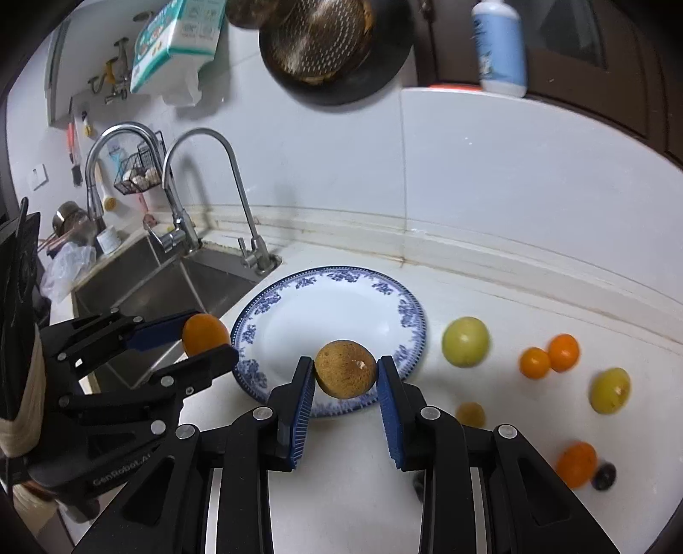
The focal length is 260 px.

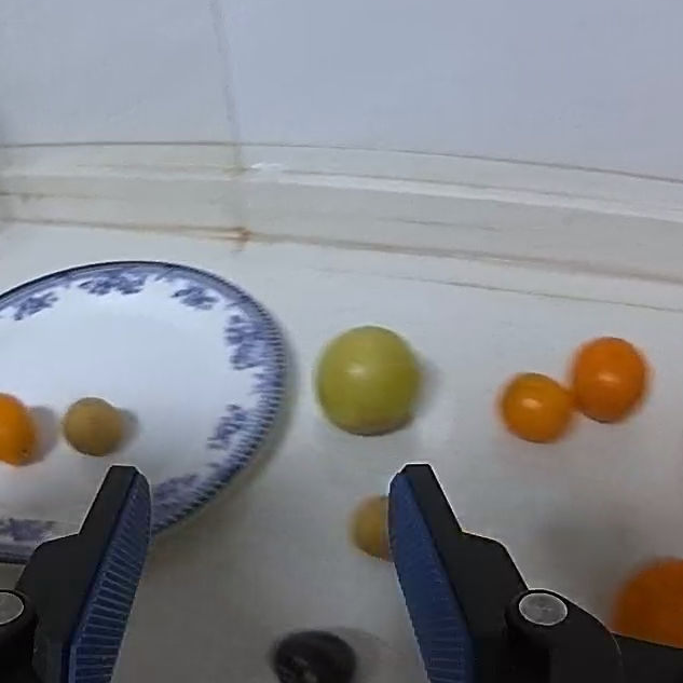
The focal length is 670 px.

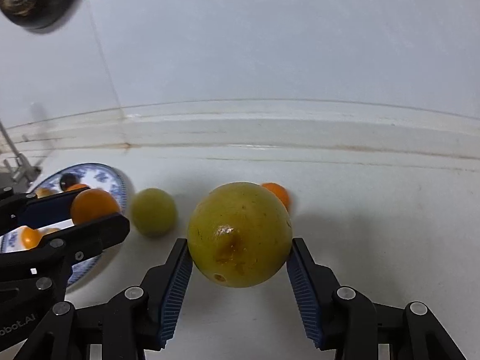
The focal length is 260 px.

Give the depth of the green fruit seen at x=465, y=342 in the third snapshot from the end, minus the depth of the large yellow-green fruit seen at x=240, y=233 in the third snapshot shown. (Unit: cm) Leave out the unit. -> 12.5
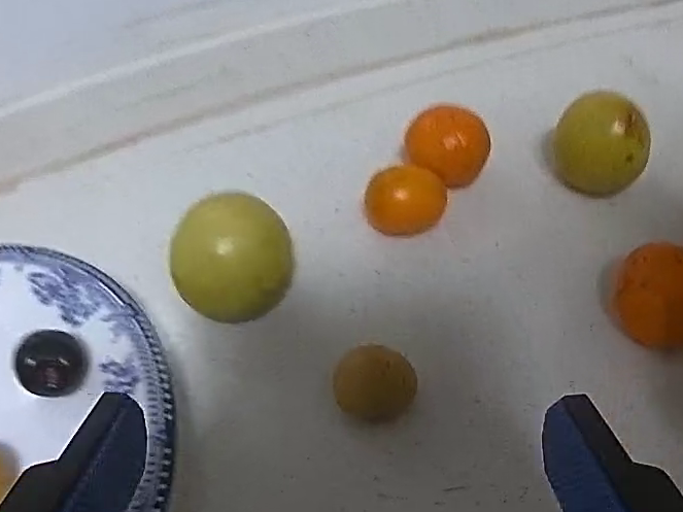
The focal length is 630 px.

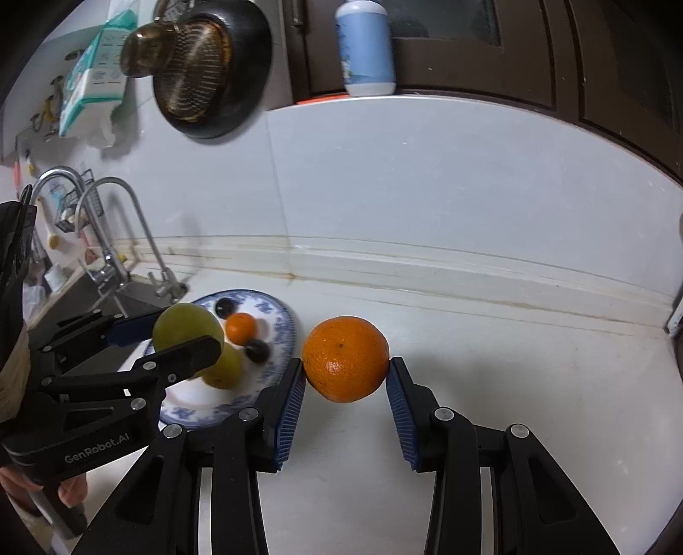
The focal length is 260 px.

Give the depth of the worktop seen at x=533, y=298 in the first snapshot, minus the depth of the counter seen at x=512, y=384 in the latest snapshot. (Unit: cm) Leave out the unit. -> 7.1
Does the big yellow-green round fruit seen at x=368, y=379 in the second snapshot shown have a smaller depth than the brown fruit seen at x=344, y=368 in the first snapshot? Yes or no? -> no
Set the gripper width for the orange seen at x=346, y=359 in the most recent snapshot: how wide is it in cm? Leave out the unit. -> 3.8
